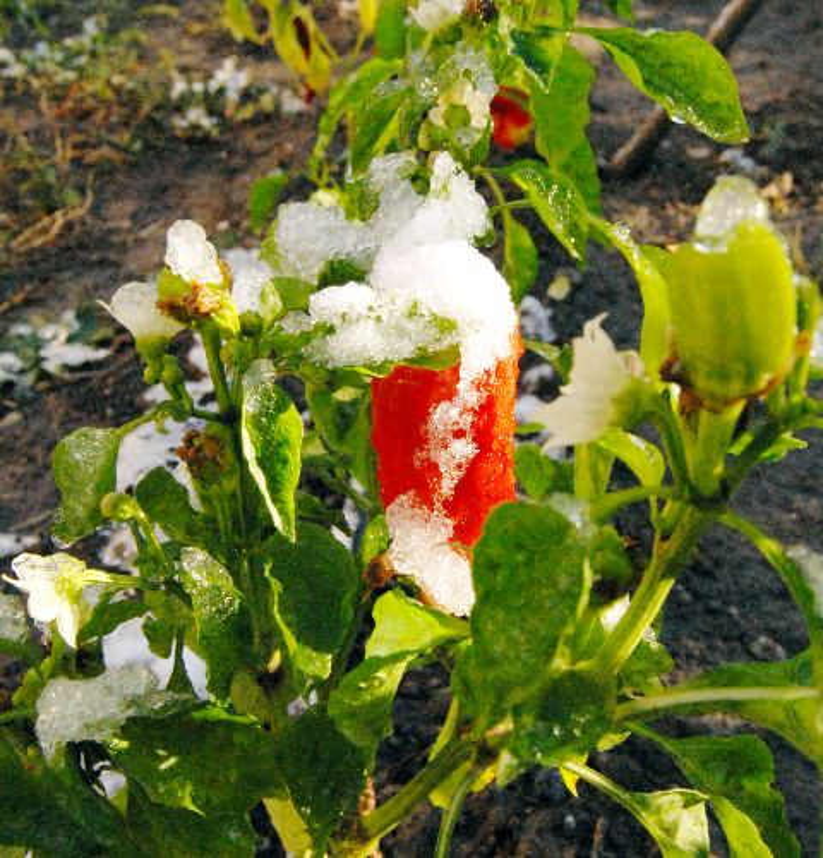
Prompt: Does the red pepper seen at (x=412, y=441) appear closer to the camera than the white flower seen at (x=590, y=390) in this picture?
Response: No.

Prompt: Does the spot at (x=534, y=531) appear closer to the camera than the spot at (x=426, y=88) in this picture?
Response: Yes.

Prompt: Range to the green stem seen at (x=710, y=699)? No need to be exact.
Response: It's about 36 centimeters away.

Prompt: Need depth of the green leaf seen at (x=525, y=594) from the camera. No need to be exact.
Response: Maybe 33 centimeters.

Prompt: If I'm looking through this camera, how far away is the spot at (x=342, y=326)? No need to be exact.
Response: Approximately 38 centimeters.

